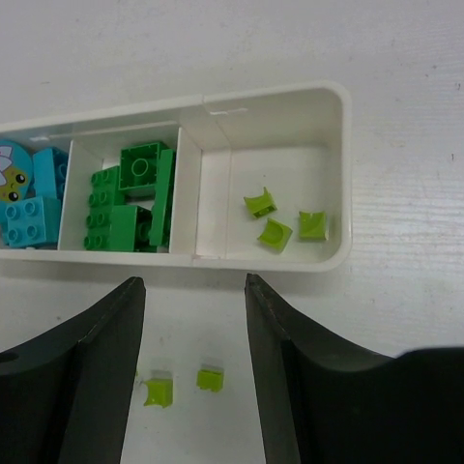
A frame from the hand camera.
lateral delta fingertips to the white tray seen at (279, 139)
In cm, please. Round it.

5 cm to the right

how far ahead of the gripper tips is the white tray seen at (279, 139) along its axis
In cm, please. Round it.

roughly 13 cm

